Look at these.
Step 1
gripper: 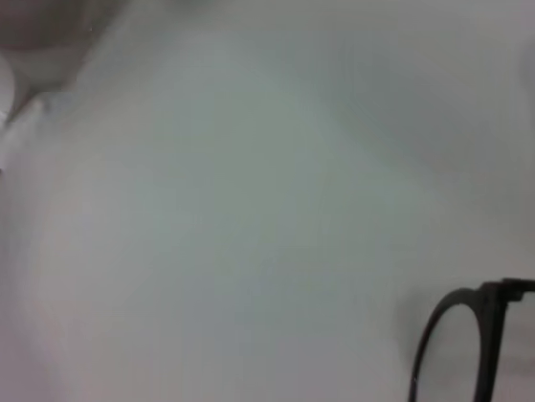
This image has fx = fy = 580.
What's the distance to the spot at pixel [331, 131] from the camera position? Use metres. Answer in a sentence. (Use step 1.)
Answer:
The spot at pixel [331, 131] is at a depth of 0.222 m.
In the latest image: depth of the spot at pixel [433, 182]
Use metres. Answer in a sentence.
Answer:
Seen from the camera, the spot at pixel [433, 182] lies at a depth of 0.222 m.
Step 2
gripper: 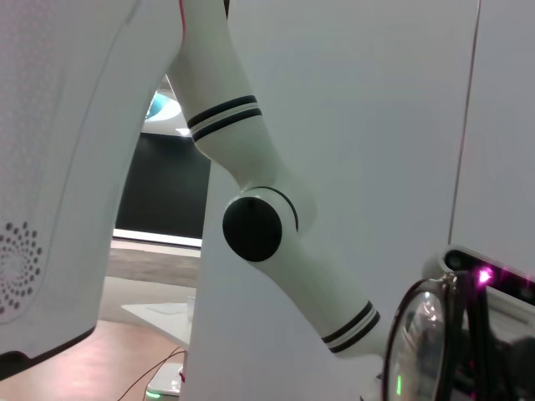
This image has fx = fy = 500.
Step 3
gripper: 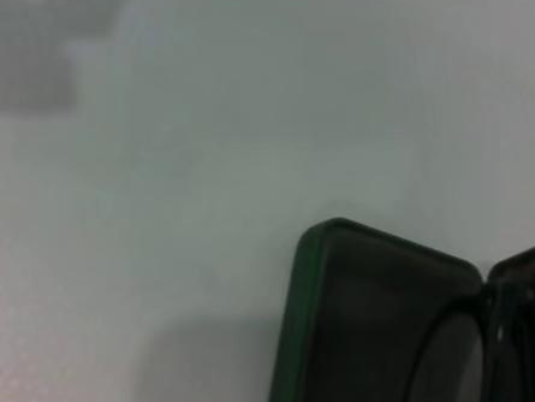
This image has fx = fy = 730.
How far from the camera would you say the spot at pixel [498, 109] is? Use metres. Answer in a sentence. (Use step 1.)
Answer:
Along the camera's viewing axis, the spot at pixel [498, 109] is 0.224 m out.
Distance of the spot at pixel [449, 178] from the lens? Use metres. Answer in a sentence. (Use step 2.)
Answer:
The spot at pixel [449, 178] sits 0.653 m from the camera.
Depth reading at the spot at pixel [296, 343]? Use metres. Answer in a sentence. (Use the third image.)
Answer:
The depth at the spot at pixel [296, 343] is 0.231 m.
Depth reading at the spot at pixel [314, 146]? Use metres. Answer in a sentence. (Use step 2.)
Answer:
The depth of the spot at pixel [314, 146] is 0.676 m.
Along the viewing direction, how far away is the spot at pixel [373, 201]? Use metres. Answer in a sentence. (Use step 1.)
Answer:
The spot at pixel [373, 201] is at a depth of 0.222 m.
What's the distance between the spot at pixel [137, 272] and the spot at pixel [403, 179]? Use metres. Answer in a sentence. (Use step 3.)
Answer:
The vector from the spot at pixel [137, 272] to the spot at pixel [403, 179] has a length of 0.107 m.
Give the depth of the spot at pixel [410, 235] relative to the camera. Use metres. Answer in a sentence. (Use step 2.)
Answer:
The spot at pixel [410, 235] sits 0.661 m from the camera.
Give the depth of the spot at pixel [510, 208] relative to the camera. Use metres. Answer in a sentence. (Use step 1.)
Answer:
The spot at pixel [510, 208] sits 0.225 m from the camera.
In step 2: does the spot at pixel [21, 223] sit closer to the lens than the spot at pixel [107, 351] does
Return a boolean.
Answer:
true
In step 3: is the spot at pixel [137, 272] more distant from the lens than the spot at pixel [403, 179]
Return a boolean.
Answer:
false
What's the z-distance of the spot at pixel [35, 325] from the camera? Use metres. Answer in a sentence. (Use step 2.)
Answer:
Looking through the camera, the spot at pixel [35, 325] is about 0.242 m away.
